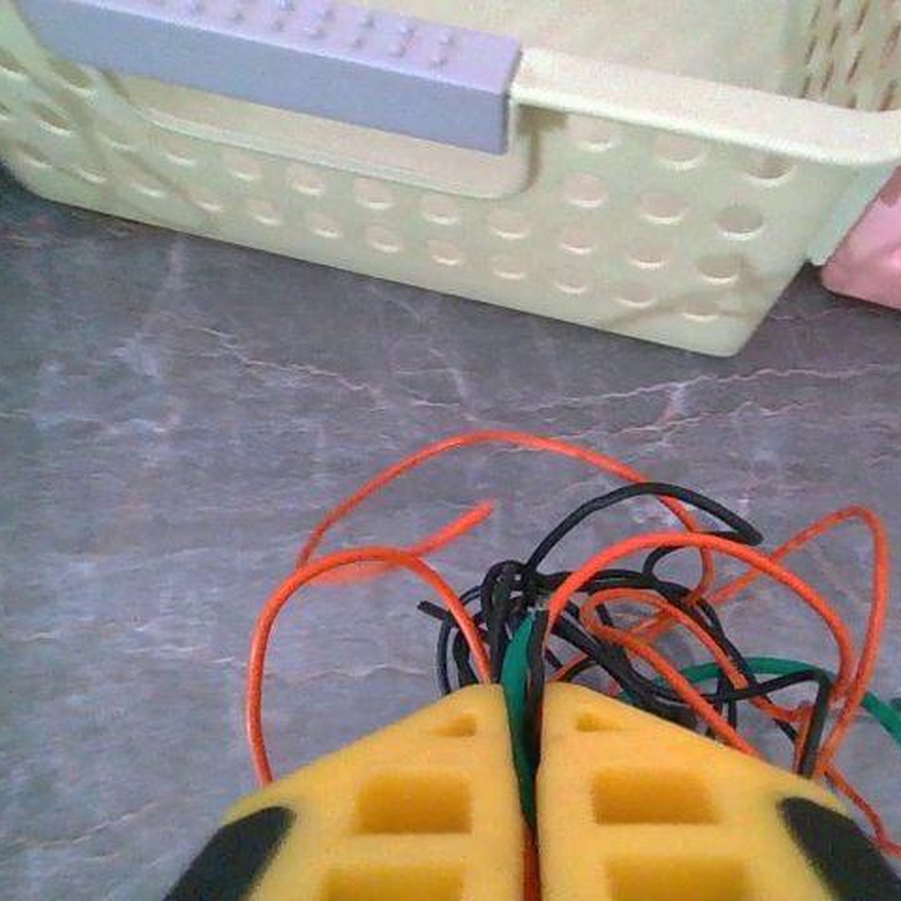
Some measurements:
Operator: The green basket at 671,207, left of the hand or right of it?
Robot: Right.
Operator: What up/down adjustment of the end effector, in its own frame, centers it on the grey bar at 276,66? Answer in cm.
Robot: Up 7.6cm.
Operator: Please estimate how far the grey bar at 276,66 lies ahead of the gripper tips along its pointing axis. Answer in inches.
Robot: 2.2in.
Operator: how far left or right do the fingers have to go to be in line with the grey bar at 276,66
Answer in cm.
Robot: Left 3.8cm.
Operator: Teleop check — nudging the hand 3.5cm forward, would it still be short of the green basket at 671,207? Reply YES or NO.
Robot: YES.
